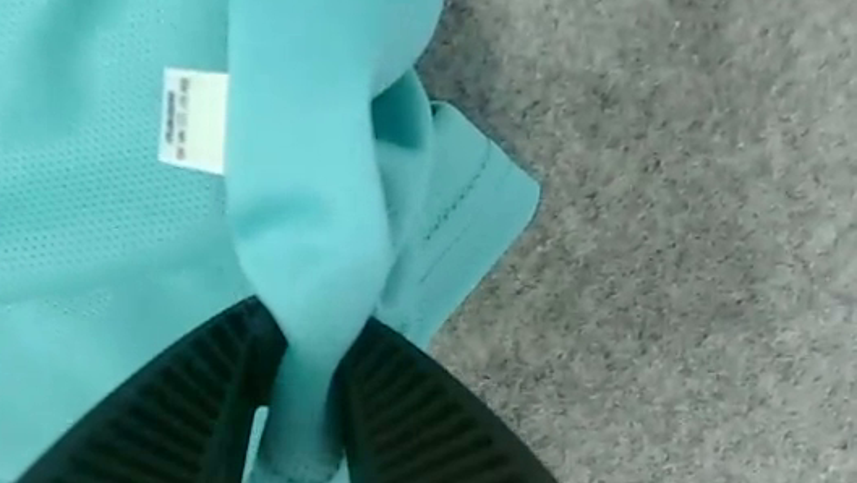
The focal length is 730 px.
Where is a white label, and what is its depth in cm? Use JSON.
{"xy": [195, 120], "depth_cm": 13.2}
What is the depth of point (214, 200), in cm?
13.6
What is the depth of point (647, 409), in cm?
19.3
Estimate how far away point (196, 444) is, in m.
0.093
